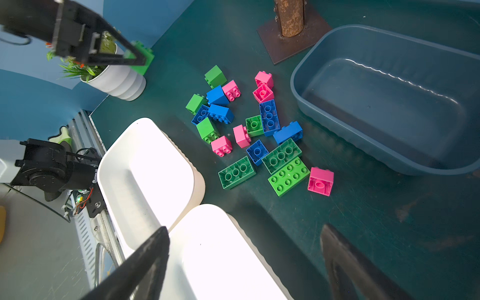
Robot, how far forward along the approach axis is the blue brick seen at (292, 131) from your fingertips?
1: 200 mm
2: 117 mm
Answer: 1
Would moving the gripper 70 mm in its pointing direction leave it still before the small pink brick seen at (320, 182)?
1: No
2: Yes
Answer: 2
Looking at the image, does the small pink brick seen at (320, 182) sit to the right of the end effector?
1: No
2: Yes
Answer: 2
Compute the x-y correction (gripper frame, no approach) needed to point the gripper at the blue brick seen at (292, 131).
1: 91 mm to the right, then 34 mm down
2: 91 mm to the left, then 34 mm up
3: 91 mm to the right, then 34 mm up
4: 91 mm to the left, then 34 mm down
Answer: 1
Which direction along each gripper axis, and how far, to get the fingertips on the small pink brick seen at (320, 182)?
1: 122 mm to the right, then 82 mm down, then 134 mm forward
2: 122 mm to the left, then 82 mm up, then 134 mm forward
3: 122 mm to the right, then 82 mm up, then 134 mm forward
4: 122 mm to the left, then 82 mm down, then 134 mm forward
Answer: 1
